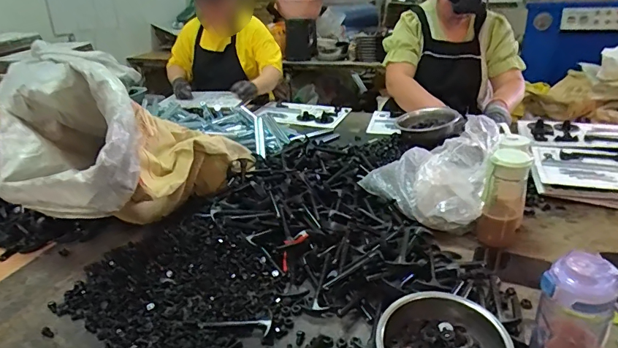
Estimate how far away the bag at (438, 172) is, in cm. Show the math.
Endpoints: (372, 194), (496, 123)
Actual span ~ 31.1 cm
Apparent span = sqrt((496 - 372)**2 + (194 - 123)**2) = 143 px
Focal length ~ 420 px
Distance from the camera = focal length * actual span / apparent span = 420 * 31.1 / 143 = 91.3 cm
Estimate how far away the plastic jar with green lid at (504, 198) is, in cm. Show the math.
Endpoints: (514, 148), (494, 247)
Actual span ~ 20.1 cm
Apparent span = sqrt((514 - 494)**2 + (247 - 148)**2) = 101 px
Distance from the camera = focal length * actual span / apparent span = 420 * 20.1 / 101 = 83.6 cm
